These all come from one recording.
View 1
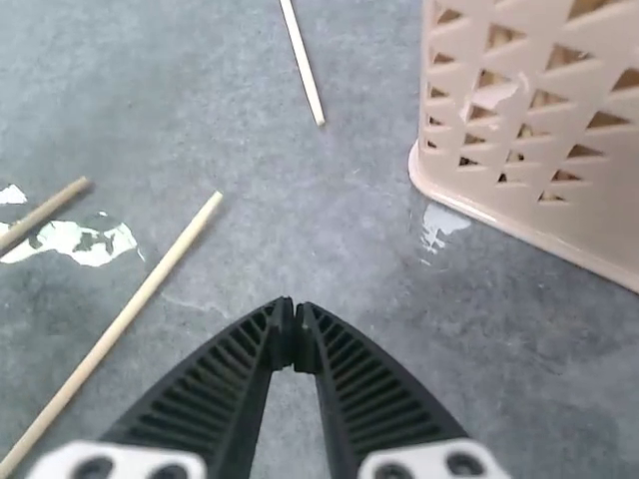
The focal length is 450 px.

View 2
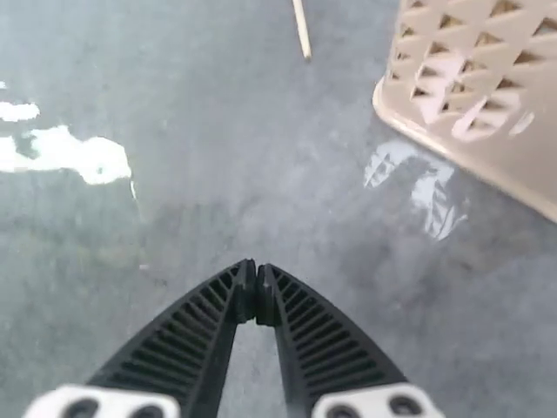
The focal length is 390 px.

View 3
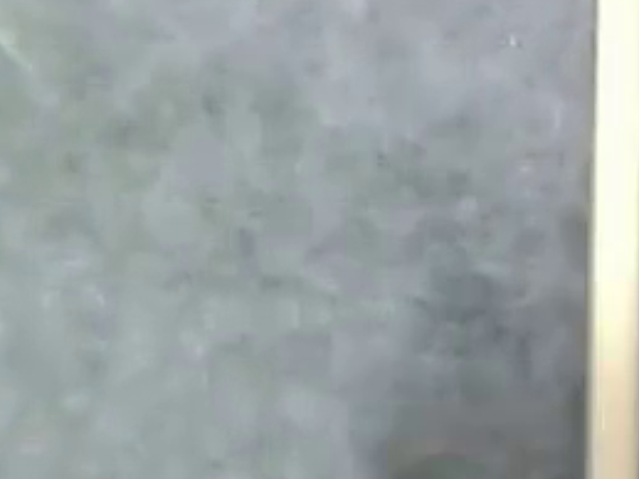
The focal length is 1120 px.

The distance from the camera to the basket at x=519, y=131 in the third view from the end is 138mm.
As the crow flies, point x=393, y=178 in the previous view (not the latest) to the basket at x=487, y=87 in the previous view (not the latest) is 67mm.
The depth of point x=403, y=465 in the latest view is 127mm.
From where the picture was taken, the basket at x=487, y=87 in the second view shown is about 165mm away.
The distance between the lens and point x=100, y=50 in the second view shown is 269mm.
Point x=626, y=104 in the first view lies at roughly 108mm from the camera.
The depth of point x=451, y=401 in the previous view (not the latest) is 180mm.
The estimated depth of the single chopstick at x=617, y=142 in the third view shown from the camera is 123mm.
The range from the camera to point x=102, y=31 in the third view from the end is 278mm.
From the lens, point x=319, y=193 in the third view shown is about 129mm away.
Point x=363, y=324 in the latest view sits 128mm from the camera.
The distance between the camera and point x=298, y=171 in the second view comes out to 225mm.
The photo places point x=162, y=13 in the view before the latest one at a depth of 274mm.
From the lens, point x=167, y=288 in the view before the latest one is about 211mm away.
